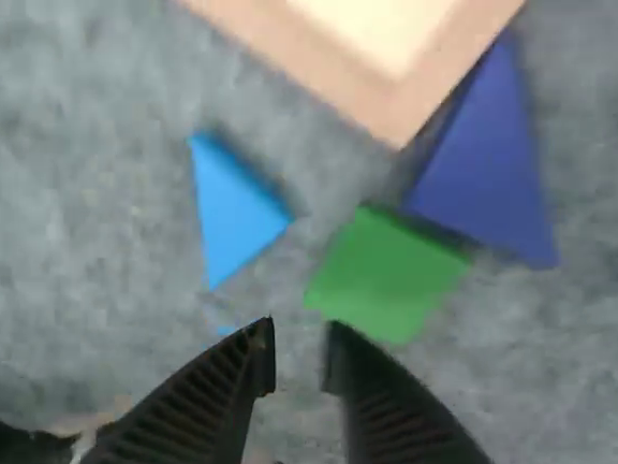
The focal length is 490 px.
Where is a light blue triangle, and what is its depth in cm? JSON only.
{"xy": [234, 209], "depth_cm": 13.0}
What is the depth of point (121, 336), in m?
0.17
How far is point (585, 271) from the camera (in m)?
0.14
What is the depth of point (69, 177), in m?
0.14
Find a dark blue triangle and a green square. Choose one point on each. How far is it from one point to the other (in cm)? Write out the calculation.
Dark blue triangle: pixel (486, 171), depth ≈ 12.5 cm
Green square: pixel (384, 274), depth ≈ 14.2 cm
Offset in the image plane ≈ 3.5 cm
Depth offset = 14.2 - 12.5 = 1.7 cm
Total distance = sqrt(offset in the image plane^2 + depth offset^2) = sqrt(3.5^2 + 1.7^2) = 3.9 cm
